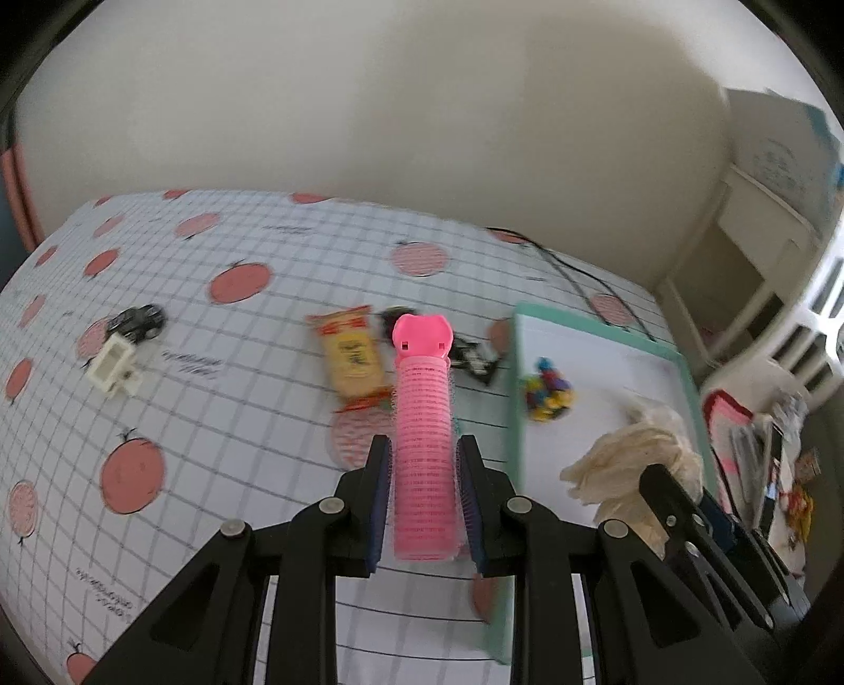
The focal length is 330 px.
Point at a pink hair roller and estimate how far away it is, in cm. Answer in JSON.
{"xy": [423, 472], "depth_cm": 11.0}
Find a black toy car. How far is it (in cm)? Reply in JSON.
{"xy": [142, 326], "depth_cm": 22.0}
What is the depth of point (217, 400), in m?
0.217
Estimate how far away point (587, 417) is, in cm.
26.0
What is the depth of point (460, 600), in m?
0.164
